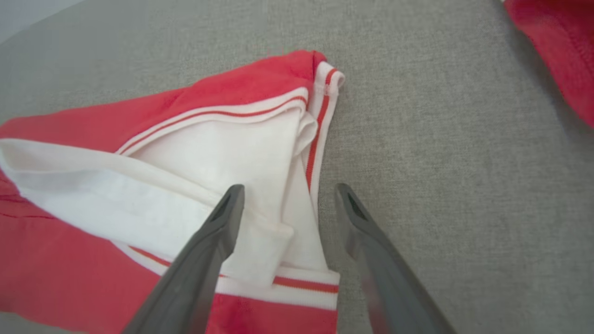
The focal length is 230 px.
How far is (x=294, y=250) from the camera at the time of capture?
4.18 inches

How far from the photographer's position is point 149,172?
0.110 meters

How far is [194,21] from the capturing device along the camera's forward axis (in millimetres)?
187

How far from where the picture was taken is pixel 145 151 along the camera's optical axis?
12.3cm

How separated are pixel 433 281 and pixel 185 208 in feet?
0.385

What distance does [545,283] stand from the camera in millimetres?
92

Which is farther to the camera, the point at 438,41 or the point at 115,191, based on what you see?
the point at 438,41

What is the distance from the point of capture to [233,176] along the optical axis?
10.9 cm

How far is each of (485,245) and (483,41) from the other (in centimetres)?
11.1

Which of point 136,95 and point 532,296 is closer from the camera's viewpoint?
point 532,296

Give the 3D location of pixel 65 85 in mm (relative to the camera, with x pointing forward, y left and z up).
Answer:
(206, 220, 78)

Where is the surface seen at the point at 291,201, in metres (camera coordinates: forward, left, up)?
(0.109, 0.002, -0.017)

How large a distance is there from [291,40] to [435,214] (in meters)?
0.138

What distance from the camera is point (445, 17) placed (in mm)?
134

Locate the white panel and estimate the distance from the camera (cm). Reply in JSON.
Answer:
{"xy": [222, 152], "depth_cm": 11.2}

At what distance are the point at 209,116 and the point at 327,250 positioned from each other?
91 mm

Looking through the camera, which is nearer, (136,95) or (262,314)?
(262,314)

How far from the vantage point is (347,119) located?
12.8cm
